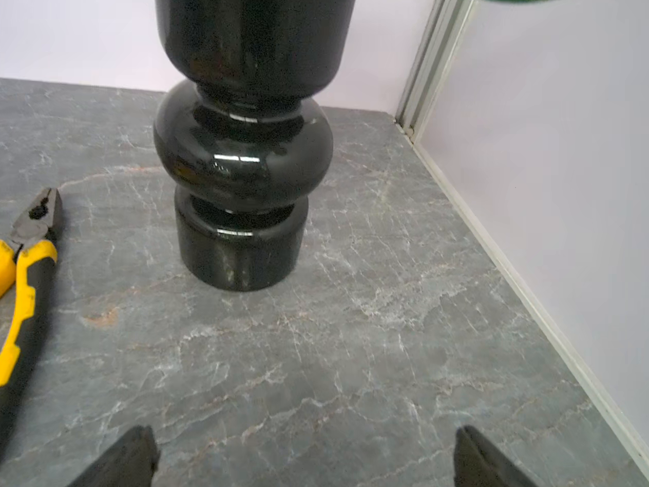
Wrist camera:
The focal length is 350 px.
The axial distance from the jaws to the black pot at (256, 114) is 112 mm.
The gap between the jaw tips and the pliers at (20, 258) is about 209 mm.
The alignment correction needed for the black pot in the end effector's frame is 21 mm to the left and 69 mm up.
